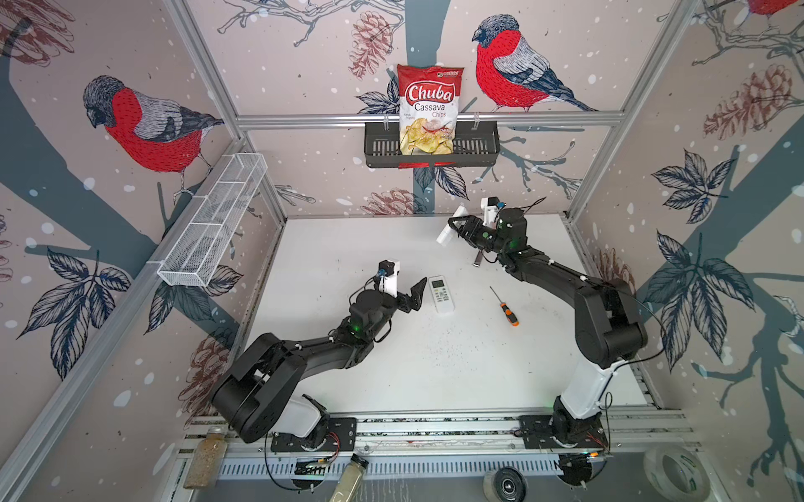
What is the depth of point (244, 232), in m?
1.028
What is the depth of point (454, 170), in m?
1.140
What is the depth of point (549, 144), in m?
1.047
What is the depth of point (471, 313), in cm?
95.8
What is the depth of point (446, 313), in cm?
96.3
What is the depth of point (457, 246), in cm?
89.3
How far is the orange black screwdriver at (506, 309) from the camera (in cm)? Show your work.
True span ≈ 12.6 cm
Edges: (495, 292), (516, 326)
Apparent span = √((516 - 495)² + (326 - 292)²) = 40 px
Focal length ≈ 300 px
Distance from the camera = focal length × true span / apparent span = 300 × 12.6 / 40 = 94.5 cm
